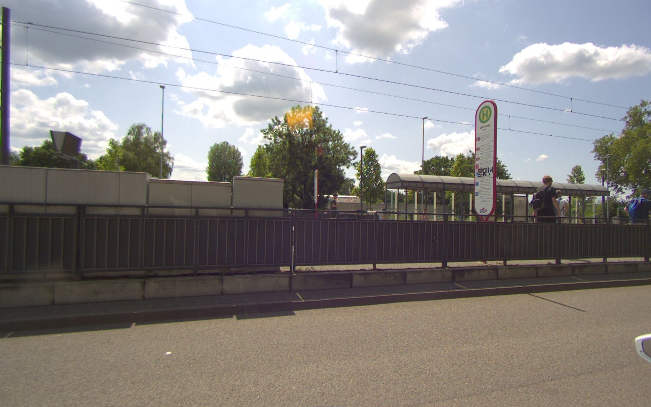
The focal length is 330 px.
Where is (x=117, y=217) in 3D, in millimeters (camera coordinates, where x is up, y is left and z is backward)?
(-146, 2824, -4482)

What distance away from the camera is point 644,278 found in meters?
6.99

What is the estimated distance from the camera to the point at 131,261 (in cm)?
451

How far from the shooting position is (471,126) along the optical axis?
6967 mm

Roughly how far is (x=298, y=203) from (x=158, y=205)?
47.0 m

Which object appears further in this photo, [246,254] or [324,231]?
[324,231]

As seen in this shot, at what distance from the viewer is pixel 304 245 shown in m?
5.28

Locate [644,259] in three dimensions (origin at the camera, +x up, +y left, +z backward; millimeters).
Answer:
(-1201, -7423, -7835)

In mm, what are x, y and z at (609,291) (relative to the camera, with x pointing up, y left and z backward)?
(-1492, -5141, -6096)

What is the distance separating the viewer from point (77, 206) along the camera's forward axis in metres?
4.35

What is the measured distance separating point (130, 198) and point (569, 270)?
26.7 feet

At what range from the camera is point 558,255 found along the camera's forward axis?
7.06 meters

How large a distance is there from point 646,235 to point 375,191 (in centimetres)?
3141

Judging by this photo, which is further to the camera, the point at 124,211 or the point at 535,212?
the point at 535,212

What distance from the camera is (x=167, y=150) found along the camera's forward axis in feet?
188

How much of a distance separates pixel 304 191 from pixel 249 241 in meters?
43.4

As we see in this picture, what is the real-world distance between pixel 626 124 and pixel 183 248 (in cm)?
6575

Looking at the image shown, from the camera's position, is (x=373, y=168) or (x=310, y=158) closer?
(x=373, y=168)

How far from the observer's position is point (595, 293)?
5.96 meters

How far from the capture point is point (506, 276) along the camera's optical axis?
6.41m

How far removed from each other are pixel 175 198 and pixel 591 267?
837 centimetres

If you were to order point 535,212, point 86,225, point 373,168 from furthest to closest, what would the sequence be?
point 373,168, point 535,212, point 86,225

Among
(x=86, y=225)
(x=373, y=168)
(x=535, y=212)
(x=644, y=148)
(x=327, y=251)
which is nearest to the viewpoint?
(x=86, y=225)
